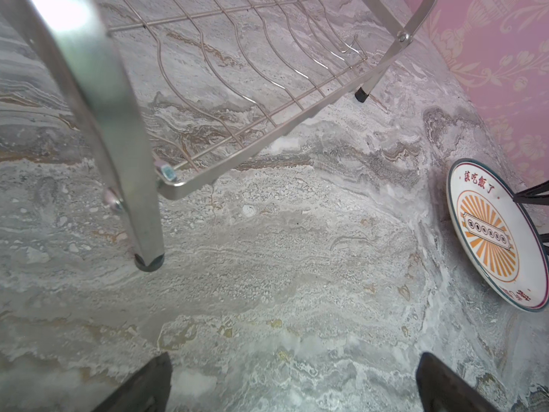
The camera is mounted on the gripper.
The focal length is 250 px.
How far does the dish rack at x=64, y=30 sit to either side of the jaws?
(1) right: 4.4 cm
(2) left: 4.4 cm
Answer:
2
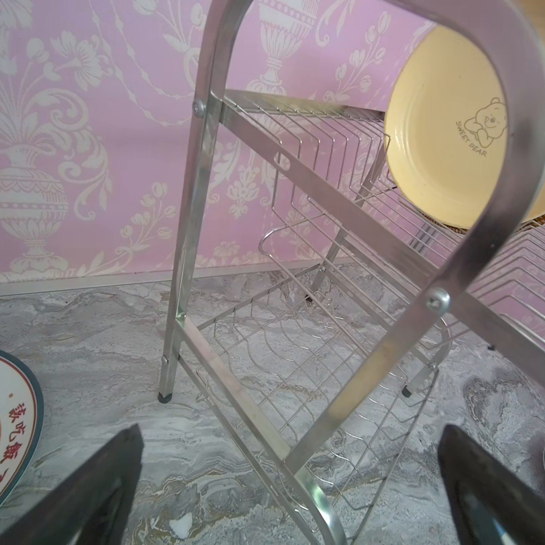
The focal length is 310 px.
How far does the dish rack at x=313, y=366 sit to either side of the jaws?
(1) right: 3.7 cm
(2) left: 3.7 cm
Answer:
1
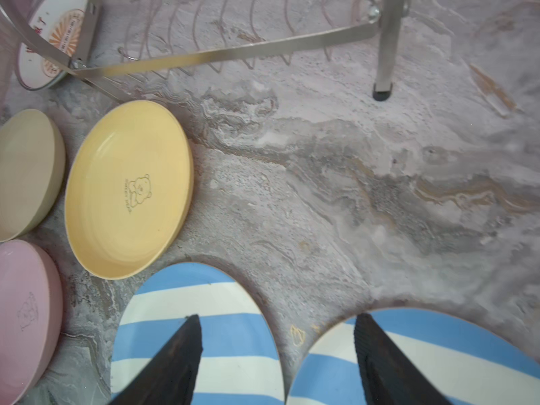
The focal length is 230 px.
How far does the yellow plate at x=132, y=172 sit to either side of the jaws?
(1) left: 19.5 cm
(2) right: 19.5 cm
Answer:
1
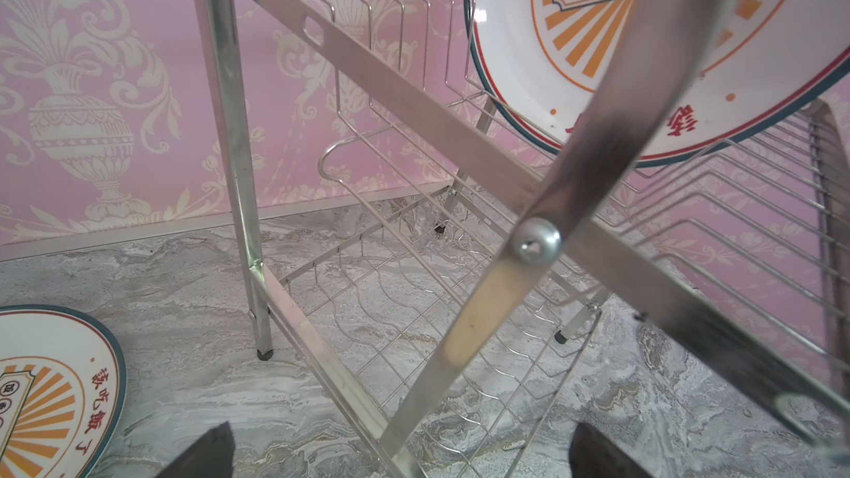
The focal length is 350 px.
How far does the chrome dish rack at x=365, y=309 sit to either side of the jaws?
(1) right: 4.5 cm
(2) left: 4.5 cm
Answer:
2
